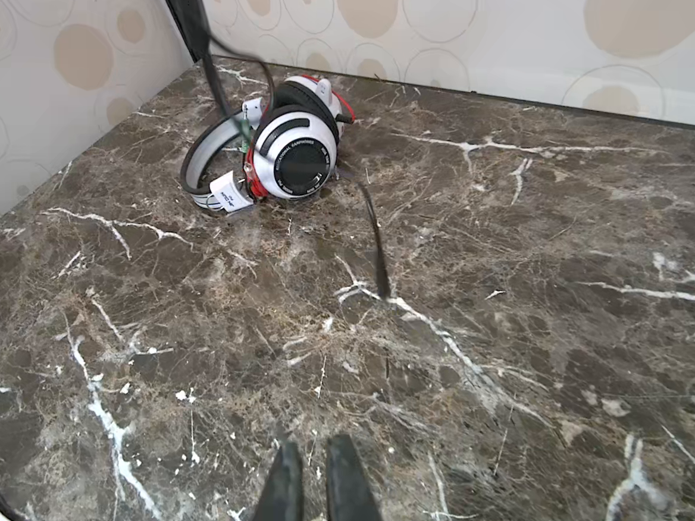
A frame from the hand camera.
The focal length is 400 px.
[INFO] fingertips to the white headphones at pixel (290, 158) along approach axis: 0.358 m
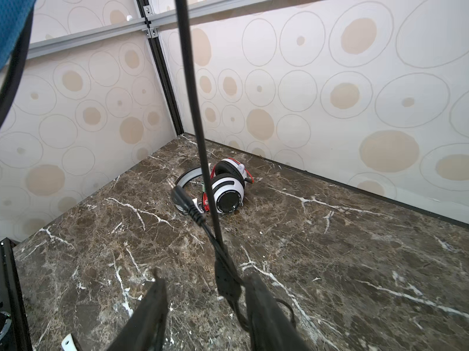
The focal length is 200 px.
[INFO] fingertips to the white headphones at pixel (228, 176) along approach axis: 0.377 m
